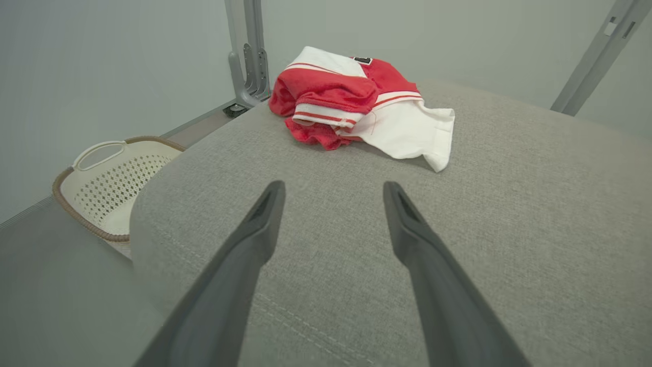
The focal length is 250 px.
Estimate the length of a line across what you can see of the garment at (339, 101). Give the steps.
True size ≈ 22.1 cm
Endpoints: (274, 88), (452, 124)
Size in pixels = √((452 − 274)² + (124 − 88)²) = 182 px
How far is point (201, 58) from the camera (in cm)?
75.0
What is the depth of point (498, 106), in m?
0.37
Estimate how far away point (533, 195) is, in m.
0.23
